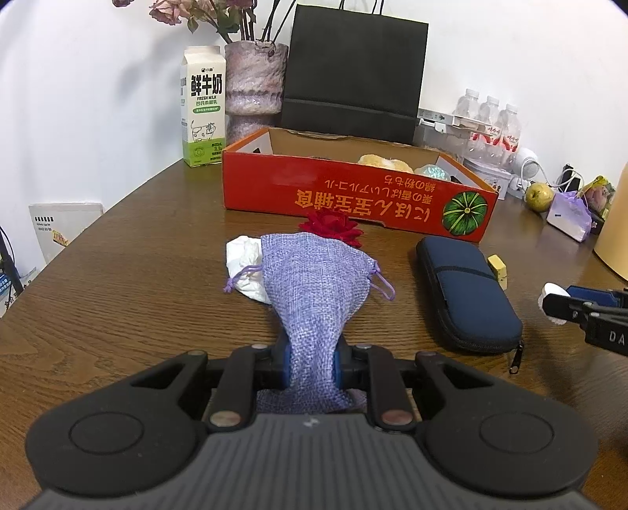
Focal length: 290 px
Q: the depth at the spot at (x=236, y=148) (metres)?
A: 0.328 metres
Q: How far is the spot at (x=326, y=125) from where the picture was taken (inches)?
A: 19.5 inches
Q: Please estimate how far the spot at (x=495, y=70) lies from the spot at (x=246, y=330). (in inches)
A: 29.9 inches
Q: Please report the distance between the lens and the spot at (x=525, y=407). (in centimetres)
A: 5.2 centimetres
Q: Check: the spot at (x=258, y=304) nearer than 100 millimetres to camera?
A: no
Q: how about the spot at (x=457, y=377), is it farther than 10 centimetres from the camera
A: no
